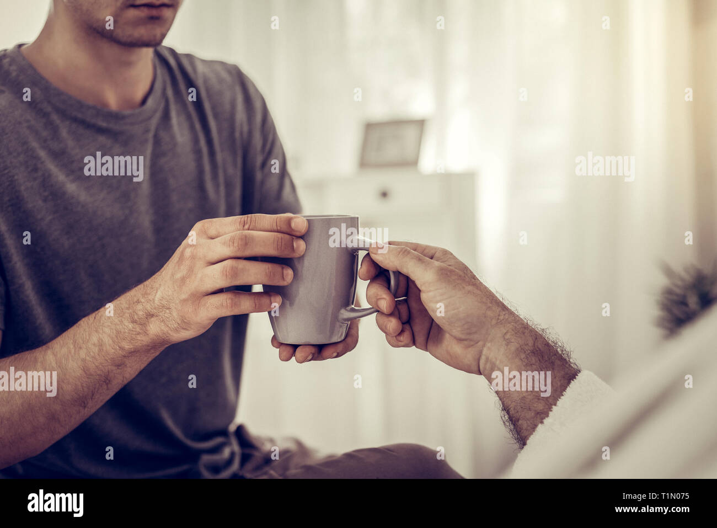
For this image, determine the depth of the gray ceramic mug. Give it in inches.
22.4 inches
